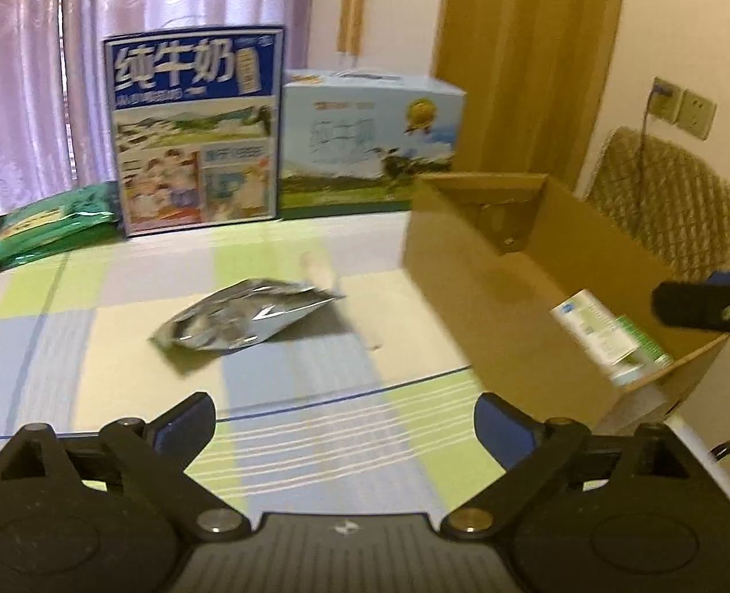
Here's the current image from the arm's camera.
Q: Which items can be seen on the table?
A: Silver packet, green bag, milk boxes, open cardboard box
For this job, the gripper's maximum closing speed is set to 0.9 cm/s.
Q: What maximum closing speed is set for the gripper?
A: 0.9 cm/s
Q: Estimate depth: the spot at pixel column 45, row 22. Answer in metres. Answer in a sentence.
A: The depth of the spot at pixel column 45, row 22 is 0.827 m.
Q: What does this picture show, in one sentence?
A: A gripper faces a table with a checked cloth, on which there are a shiny silver packet, a green bag, two printed milk boxes and an open brown box.
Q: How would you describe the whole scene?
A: A table covered in a pastel checked cloth stands in a room with light purple curtains and a wall socket. A crumpled silver packet lies near the middle, with printed boxes and a green bag behind it and an open brown box holding small packages on the right. The black jaws of a gripper show along the bottom edge.
